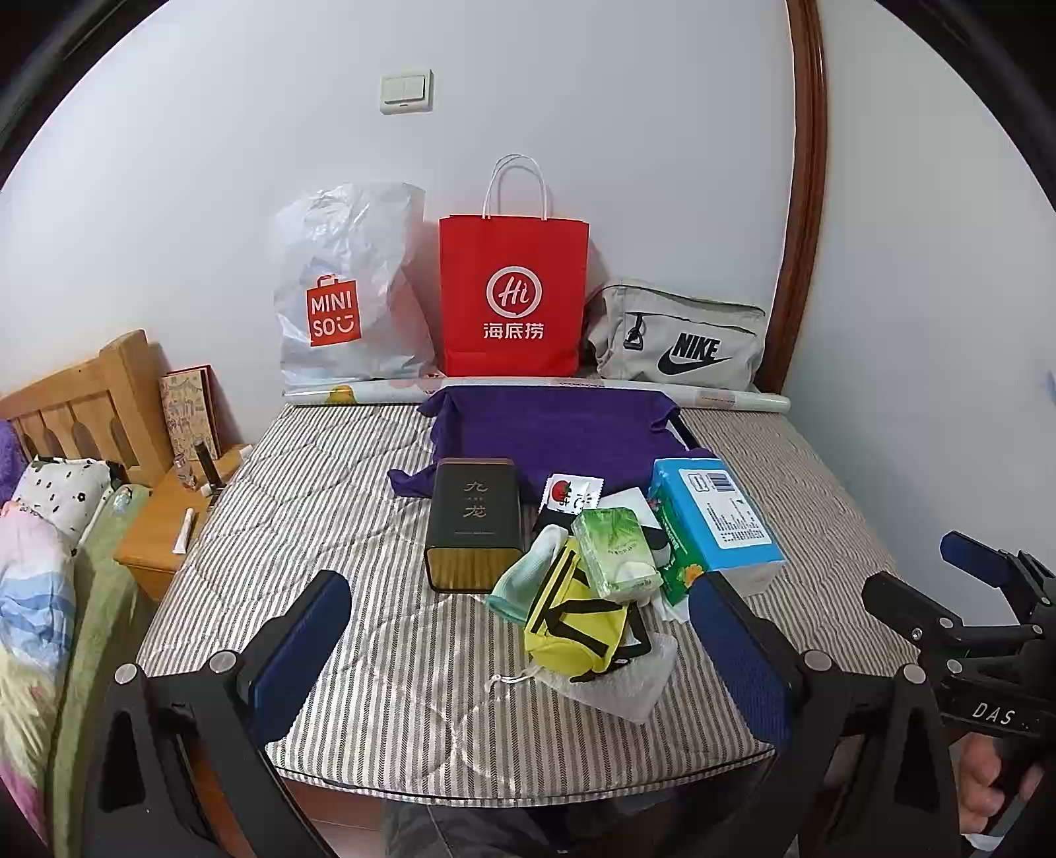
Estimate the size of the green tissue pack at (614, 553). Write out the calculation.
True size: about 7.7 cm
Edges: (597, 508), (632, 600)
Size in pixels = sqrt((632 - 597)^2 + (600 - 508)^2) = 98 px
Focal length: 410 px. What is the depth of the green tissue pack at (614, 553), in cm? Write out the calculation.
Depth = focal length * true size / size in pixels = 410 * 7.7 / 98 = 32.2 cm
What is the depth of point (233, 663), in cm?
6.0
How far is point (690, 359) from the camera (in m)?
0.633
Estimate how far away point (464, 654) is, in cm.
29.7
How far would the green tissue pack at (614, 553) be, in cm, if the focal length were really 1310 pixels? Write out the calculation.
Depth = focal length * true size / size in pixels = 1310 * 7.7 / 98 = 102.9 cm
